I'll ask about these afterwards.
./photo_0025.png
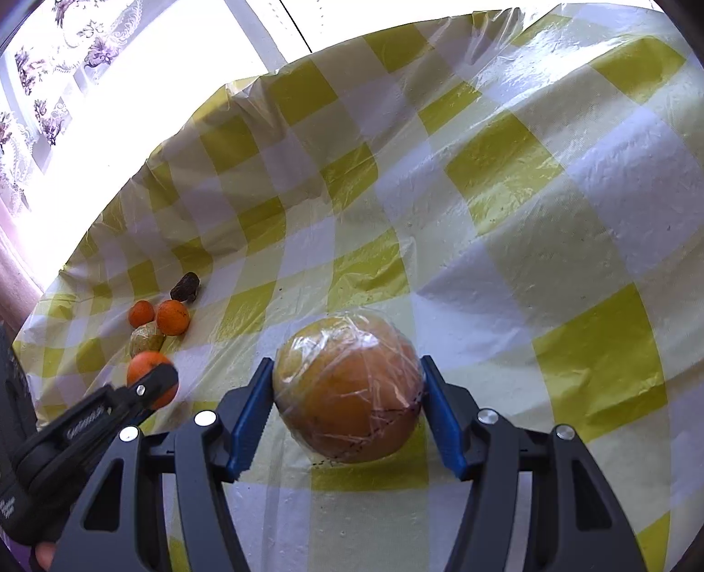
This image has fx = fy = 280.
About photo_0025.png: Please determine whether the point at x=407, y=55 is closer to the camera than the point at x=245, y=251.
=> yes
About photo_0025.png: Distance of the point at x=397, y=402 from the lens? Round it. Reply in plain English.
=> It's about 3 in away.
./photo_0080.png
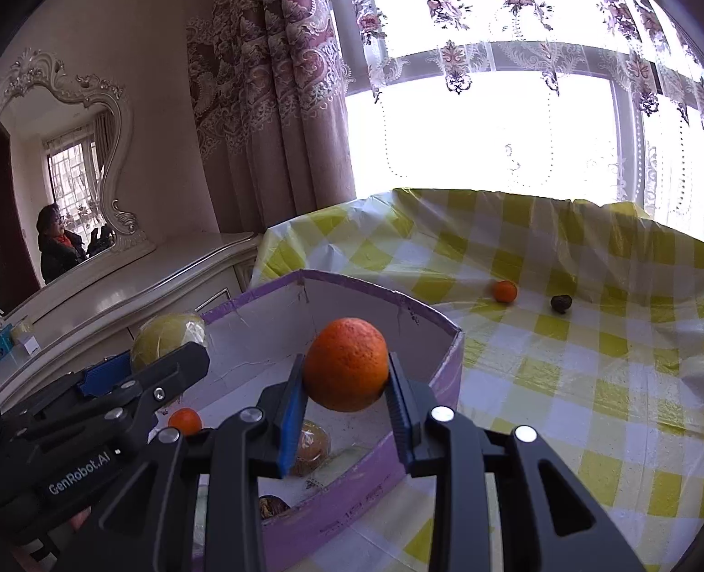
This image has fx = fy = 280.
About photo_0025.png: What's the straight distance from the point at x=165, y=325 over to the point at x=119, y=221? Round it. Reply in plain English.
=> I'd say 8 in.
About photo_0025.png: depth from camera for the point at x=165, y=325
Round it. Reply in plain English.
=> The depth is 9 in.
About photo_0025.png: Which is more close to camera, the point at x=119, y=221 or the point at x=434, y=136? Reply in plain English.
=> The point at x=434, y=136 is in front.
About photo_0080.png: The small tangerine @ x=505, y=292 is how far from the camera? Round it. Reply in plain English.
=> Roughly 17 in from the viewpoint.
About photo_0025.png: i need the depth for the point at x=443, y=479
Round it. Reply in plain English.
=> It's 4 in away.
